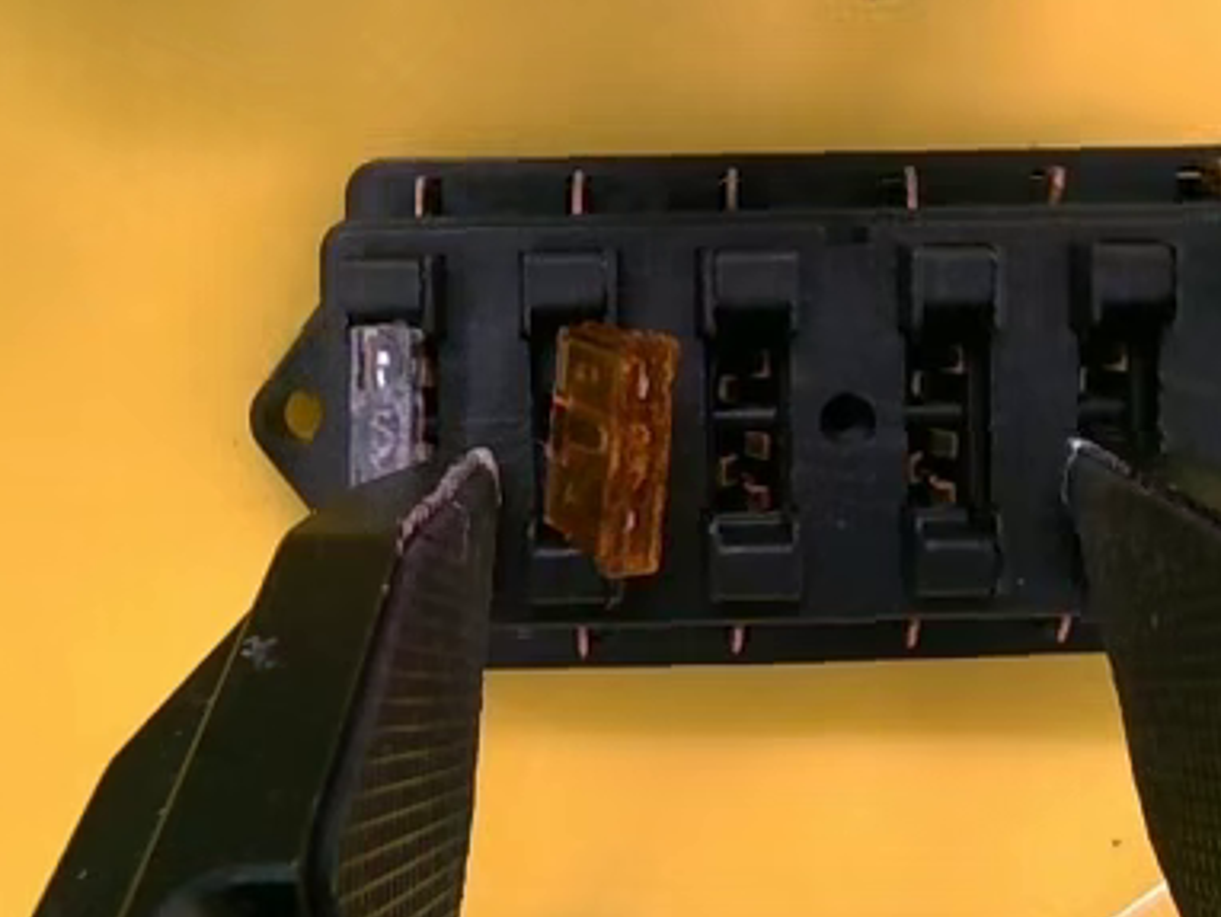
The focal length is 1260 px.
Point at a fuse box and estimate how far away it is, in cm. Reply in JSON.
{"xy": [839, 407], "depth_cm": 10.4}
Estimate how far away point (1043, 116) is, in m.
0.130
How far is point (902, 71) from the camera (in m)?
0.129
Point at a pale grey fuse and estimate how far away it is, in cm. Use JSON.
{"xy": [388, 407], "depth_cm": 10.3}
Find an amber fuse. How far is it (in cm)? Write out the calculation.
Position in the image: (612, 448)
Edges: (597, 569), (616, 327)
Size in the image = √((616 - 597)² + (569 - 327)²) = 243 px
True size ≈ 1.9 cm
Depth = focal length × true size / size in the image = 1260 × 1.9 / 243 = 9.9 cm
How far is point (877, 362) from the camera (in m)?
0.103
